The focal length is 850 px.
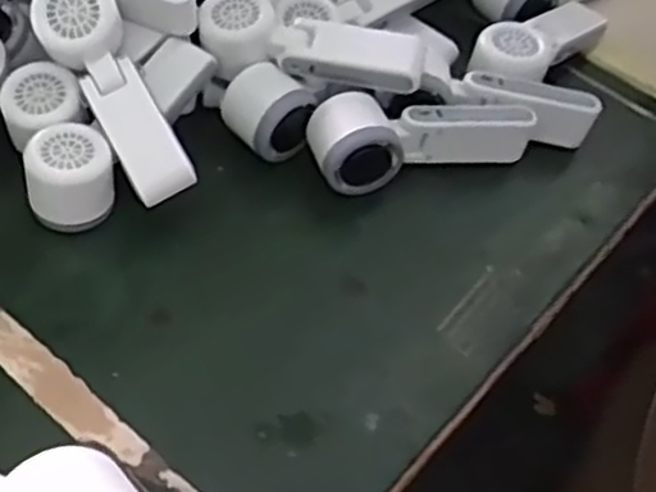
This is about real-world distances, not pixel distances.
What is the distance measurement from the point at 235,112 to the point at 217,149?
0.033 metres

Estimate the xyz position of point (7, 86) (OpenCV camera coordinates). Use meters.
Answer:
(-0.223, -0.111, 0.568)

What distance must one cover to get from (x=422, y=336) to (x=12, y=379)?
0.258m

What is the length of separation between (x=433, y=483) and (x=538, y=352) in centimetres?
49.6

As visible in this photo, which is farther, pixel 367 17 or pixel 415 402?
pixel 367 17

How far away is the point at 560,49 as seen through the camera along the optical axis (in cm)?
71.2

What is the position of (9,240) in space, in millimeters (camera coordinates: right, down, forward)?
(-217, -4, 558)

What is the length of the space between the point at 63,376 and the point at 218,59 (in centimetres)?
26.2

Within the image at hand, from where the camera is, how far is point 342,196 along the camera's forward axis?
636mm

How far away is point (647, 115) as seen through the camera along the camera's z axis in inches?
28.88

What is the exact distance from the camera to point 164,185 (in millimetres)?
551

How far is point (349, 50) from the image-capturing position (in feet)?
2.027

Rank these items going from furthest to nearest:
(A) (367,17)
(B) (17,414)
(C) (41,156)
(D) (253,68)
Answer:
(A) (367,17), (D) (253,68), (C) (41,156), (B) (17,414)

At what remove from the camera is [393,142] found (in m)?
0.609

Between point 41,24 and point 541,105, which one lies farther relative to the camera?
point 541,105

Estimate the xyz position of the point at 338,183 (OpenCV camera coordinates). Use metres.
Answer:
(0.007, -0.045, 0.614)

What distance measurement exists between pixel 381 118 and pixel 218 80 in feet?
0.415

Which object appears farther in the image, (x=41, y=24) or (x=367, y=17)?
(x=367, y=17)

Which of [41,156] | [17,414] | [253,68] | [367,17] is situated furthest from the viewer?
[367,17]

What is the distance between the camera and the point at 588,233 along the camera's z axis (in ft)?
2.082

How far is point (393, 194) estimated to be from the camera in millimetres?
656

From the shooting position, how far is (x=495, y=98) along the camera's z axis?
662 mm

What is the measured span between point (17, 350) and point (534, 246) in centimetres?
35.9
